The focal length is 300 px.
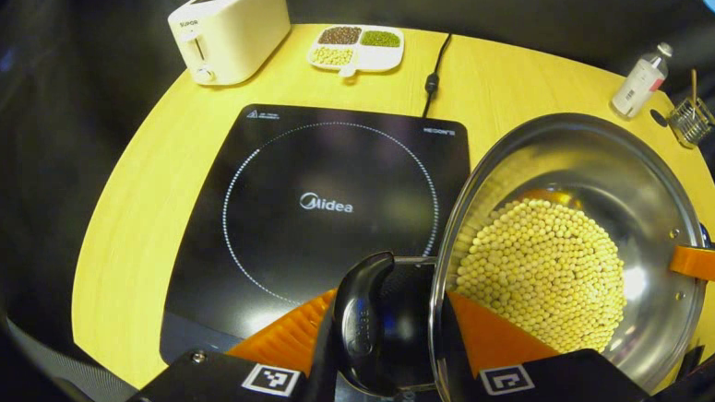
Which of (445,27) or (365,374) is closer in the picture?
(365,374)

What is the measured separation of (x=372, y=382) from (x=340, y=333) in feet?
0.091

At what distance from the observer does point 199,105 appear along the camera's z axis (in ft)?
1.348

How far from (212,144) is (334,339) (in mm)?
357

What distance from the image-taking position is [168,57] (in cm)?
51.4

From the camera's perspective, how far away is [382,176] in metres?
0.271

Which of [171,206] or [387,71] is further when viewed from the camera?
[387,71]

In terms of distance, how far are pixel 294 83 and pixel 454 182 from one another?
0.993 feet

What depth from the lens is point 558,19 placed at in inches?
13.61

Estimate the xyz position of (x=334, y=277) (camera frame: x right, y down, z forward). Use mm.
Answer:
(-19, 69, 229)

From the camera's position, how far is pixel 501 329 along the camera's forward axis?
94 mm

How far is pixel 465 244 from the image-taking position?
181 mm

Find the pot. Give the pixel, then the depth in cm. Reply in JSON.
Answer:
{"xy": [613, 204], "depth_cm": 18.1}

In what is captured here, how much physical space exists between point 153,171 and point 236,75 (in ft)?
0.681

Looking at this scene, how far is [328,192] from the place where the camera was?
0.265 metres

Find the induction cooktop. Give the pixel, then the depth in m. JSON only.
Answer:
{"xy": [317, 195], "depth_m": 0.265}

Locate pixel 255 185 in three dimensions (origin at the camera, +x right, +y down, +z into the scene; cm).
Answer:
(-10.0, -1.5, 27.4)

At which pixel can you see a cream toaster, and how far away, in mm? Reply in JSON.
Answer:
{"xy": [230, 27], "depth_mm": 314}

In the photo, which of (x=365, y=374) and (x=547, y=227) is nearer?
(x=365, y=374)

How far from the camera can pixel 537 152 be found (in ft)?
0.545
